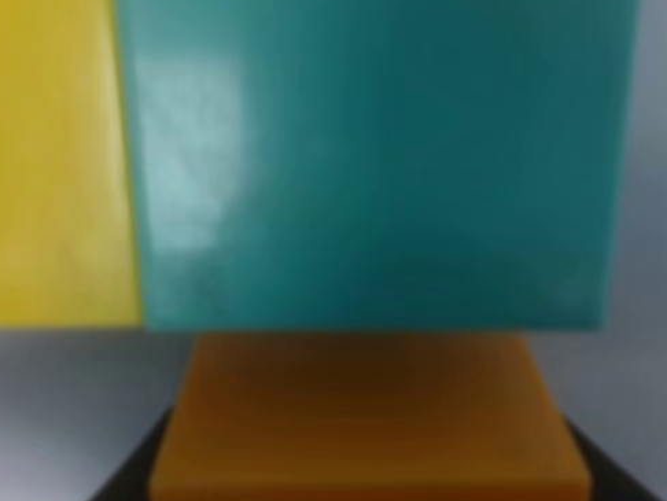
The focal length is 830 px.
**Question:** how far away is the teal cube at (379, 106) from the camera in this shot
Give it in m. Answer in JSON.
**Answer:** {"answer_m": 0.074}

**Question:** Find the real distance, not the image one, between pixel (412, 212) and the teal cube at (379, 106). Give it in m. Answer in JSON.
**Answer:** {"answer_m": 0.010}

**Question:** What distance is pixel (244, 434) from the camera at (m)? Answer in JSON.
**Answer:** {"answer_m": 0.099}

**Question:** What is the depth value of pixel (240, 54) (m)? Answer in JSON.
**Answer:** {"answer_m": 0.073}

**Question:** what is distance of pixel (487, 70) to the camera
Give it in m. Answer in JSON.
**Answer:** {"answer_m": 0.072}

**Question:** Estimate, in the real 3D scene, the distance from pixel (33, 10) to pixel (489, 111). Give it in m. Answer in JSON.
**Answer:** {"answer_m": 0.042}

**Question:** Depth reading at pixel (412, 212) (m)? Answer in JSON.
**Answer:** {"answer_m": 0.076}

